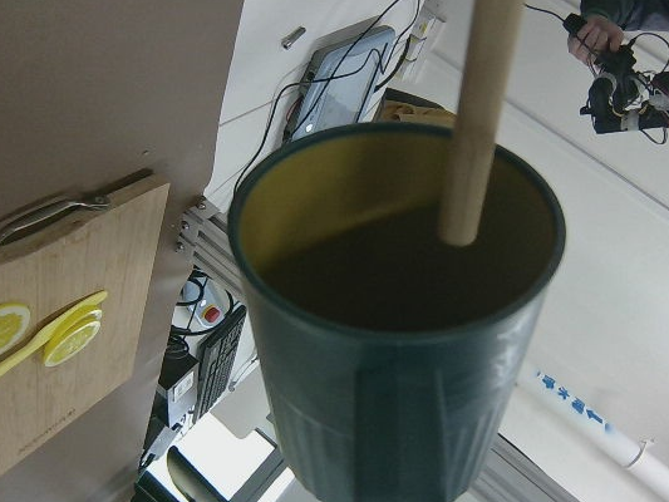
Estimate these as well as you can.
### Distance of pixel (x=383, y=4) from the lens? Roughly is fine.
approx. 95 cm

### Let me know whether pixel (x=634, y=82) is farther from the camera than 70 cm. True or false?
true

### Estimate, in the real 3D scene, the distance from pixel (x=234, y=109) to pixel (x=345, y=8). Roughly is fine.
approx. 24 cm

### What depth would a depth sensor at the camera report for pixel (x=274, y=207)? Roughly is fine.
approx. 18 cm

